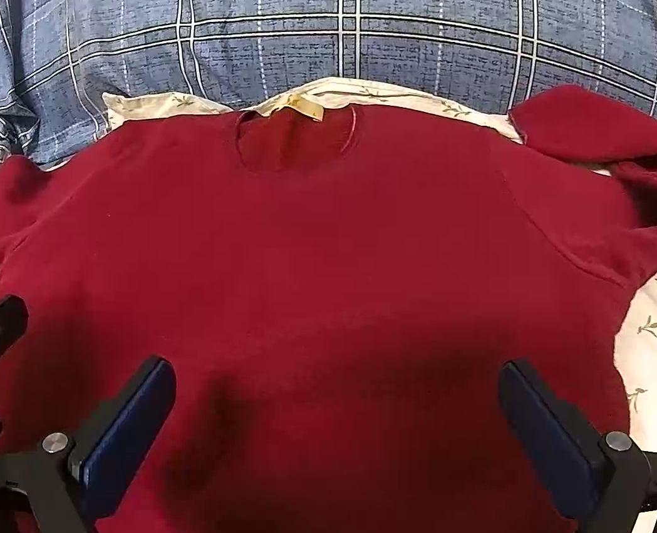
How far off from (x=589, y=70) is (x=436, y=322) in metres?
0.29

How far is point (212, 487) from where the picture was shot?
0.382ft

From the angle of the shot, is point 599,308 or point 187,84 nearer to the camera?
point 599,308

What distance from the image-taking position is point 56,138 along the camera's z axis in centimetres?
36.8

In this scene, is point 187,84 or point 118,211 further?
point 187,84

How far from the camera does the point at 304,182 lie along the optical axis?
0.23 meters

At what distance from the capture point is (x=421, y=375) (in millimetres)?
140

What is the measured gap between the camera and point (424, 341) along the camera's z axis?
14.9 cm

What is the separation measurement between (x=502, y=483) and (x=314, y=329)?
9.7 centimetres

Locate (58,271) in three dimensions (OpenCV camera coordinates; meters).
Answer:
(-0.160, 0.005, 0.188)

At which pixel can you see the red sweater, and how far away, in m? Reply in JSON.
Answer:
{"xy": [314, 270], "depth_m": 0.182}

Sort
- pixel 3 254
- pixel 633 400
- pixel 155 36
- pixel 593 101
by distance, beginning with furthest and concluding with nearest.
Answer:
pixel 155 36 > pixel 593 101 > pixel 3 254 > pixel 633 400

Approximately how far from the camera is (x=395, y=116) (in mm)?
277

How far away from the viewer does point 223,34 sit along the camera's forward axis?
0.944 feet

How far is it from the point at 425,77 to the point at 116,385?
1.034ft

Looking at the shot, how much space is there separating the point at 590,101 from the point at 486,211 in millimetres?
173

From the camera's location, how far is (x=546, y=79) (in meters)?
0.27

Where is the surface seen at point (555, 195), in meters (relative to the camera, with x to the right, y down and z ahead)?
(0.141, -0.042, 0.206)
